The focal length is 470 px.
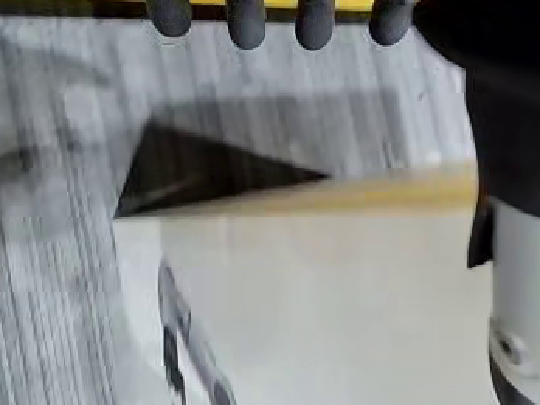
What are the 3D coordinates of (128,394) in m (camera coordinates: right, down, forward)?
(-0.172, 0.233, 0.617)

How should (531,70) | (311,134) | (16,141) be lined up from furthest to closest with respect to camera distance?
(311,134) → (16,141) → (531,70)

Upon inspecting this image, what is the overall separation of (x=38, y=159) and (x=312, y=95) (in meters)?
0.39

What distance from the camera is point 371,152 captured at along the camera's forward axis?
0.79 meters

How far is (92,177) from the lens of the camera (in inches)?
23.13

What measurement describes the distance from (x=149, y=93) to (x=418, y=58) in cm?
50.7

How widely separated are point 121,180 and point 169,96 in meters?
0.13

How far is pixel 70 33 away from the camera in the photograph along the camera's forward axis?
0.58m

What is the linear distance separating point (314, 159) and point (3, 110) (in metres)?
0.42

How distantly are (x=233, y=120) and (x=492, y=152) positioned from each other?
626 millimetres

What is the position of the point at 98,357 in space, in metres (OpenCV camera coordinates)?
(-0.204, 0.183, 0.600)

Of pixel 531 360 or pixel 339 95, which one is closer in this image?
pixel 531 360

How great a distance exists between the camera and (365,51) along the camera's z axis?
781mm

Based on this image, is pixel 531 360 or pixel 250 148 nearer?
pixel 531 360

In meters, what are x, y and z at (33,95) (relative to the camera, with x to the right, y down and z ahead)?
(-0.279, -0.129, 0.568)

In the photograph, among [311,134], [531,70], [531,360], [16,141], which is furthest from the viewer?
[311,134]

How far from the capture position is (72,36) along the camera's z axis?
582 mm

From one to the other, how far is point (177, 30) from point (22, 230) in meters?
0.48

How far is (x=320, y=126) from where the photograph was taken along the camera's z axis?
0.74 metres

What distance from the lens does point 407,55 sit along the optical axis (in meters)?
0.83

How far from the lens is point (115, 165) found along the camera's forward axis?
0.60m

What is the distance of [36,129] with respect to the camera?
56.9cm
